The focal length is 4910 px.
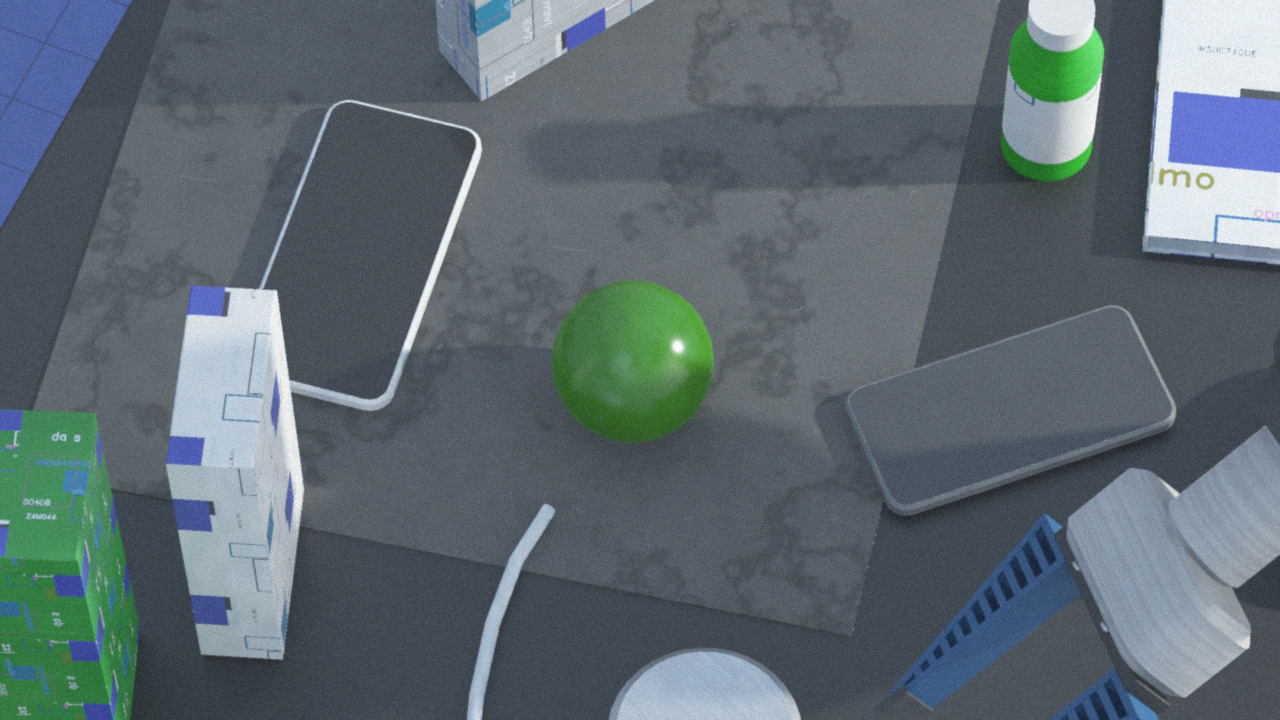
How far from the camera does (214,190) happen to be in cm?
231.4

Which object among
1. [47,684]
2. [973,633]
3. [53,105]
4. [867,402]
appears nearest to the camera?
[973,633]

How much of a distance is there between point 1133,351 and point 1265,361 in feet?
0.20

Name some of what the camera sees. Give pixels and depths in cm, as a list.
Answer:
- phone (366, 248): 228.8 cm

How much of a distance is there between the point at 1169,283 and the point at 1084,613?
179 millimetres

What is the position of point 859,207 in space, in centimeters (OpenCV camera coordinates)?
(10.3, -7.2, 230.7)

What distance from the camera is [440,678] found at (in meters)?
2.18

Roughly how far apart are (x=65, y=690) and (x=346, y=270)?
0.28 m

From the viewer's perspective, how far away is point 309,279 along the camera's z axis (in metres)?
2.28

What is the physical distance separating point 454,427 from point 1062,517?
280 millimetres

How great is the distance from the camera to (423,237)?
90.18 inches

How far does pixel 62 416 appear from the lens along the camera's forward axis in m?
2.03

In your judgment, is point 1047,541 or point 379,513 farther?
point 379,513

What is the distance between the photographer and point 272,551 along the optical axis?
6.968ft

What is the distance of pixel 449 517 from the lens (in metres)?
2.22

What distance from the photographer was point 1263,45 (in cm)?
233.6

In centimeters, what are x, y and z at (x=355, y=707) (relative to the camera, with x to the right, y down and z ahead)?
(-12.6, 15.4, 217.7)

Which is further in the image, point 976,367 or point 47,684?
point 976,367
